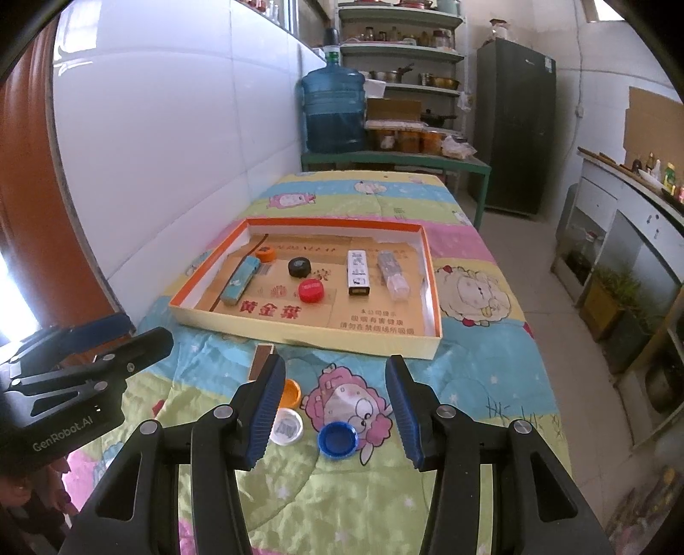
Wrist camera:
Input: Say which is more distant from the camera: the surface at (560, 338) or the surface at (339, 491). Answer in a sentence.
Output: Between the surface at (560, 338) and the surface at (339, 491), the greater distance from the camera belongs to the surface at (560, 338).
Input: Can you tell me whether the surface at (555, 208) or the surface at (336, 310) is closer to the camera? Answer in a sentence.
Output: In this photo, of the surface at (555, 208) and the surface at (336, 310), the one closer to the camera is the surface at (336, 310).
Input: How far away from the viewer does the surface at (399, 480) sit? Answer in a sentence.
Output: In camera coordinates, the surface at (399, 480) has a depth of 6.1 inches.
